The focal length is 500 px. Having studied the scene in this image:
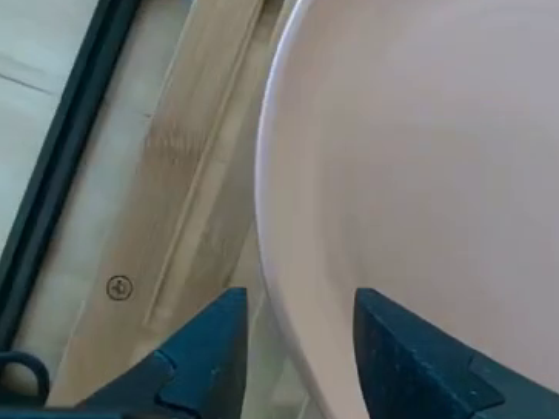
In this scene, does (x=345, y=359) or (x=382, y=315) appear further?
(x=345, y=359)

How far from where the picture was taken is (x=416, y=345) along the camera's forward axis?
7.8cm

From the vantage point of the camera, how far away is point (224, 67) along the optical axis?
17.5 cm

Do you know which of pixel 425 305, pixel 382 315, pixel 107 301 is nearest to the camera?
pixel 382 315

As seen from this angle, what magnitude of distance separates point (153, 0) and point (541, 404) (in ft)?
1.117

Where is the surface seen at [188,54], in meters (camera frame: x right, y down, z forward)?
(-0.032, -0.053, 0.173)

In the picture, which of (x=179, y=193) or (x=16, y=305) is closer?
(x=179, y=193)

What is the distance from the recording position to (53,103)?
1.062 ft

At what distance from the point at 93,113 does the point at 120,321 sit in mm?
198

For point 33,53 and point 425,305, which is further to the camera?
point 33,53

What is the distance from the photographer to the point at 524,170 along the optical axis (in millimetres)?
152

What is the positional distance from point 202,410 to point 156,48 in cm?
31.5

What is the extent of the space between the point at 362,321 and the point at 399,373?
1.8 cm

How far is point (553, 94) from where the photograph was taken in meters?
0.155

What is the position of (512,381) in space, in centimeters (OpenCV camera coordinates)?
(3.1, 2.3, 6.7)

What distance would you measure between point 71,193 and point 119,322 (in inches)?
7.21

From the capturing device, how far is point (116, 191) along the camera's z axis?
32.7cm

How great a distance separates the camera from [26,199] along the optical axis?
0.311m

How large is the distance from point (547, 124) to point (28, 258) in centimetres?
29.3

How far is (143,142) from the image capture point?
16.9 centimetres

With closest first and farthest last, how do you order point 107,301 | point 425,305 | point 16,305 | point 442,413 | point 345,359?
1. point 442,413
2. point 345,359
3. point 425,305
4. point 107,301
5. point 16,305

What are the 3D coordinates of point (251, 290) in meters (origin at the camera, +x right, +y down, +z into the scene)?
(-0.010, 0.028, 0.173)

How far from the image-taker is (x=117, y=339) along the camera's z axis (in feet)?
0.544
